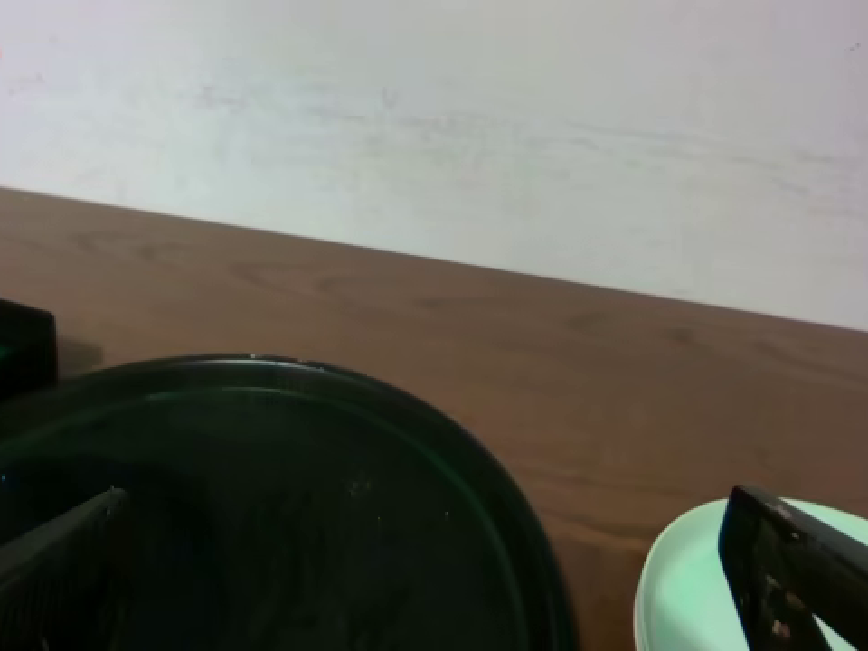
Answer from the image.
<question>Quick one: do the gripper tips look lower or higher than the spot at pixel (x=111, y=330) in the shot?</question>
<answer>Lower</answer>
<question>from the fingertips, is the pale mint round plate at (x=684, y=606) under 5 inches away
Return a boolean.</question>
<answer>False</answer>
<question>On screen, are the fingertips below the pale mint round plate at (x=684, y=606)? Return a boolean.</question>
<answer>False</answer>
